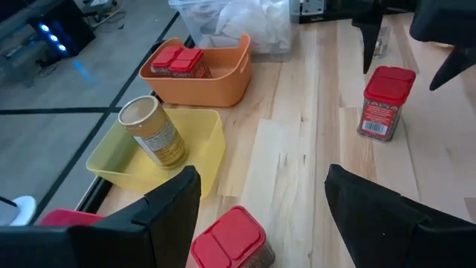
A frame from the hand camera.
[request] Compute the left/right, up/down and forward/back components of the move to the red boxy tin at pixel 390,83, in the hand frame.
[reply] 7.1 inches to the right / 0.6 inches up / 8.4 inches forward
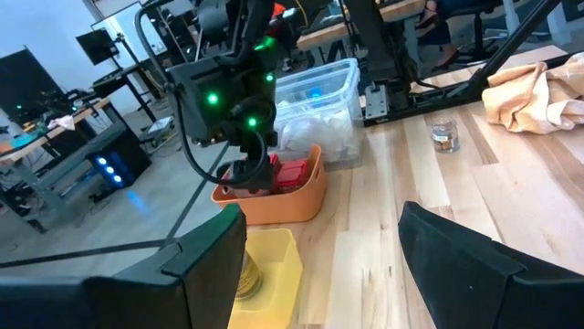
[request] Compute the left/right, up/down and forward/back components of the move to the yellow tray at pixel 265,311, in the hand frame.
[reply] 1.8 inches to the left / 8.8 inches down / 6.9 inches forward
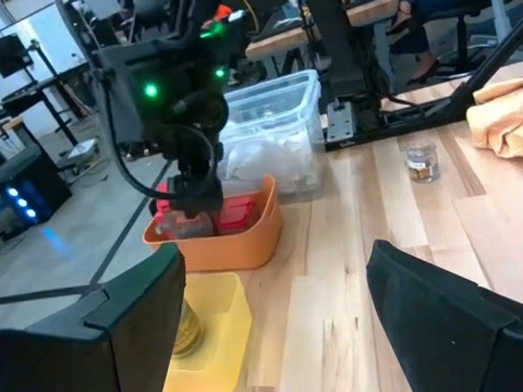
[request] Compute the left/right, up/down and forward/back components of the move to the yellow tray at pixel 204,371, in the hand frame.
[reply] 1.9 inches to the left / 8.9 inches down / 6.8 inches forward
